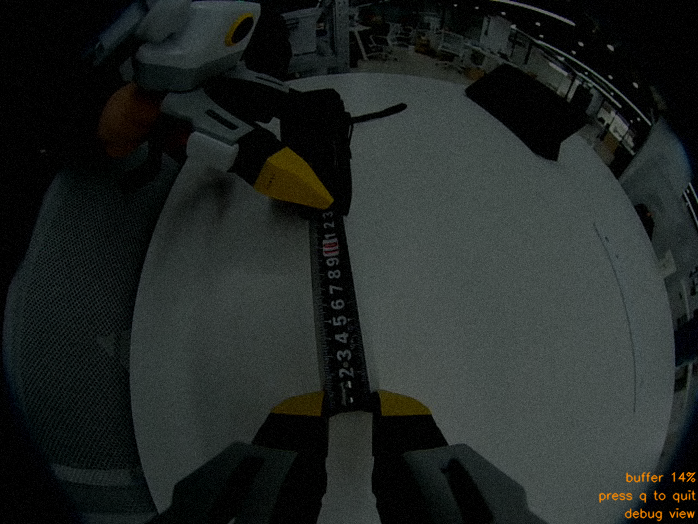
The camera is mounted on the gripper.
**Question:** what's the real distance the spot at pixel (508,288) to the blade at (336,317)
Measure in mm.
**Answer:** 133 mm

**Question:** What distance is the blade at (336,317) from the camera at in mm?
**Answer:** 119 mm

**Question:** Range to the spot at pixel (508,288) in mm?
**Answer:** 149 mm

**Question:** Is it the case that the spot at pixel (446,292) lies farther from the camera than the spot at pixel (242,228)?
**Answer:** no

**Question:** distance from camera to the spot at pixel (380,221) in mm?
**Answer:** 175 mm

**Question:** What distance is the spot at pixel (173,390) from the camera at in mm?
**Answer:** 121 mm

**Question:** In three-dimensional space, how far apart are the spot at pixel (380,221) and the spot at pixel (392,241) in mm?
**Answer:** 21 mm

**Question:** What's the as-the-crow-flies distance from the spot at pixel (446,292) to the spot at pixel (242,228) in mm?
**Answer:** 166 mm

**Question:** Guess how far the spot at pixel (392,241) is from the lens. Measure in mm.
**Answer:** 167 mm

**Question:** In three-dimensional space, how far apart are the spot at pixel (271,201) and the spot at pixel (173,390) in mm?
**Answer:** 177 mm

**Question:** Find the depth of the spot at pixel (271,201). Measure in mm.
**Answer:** 187 mm

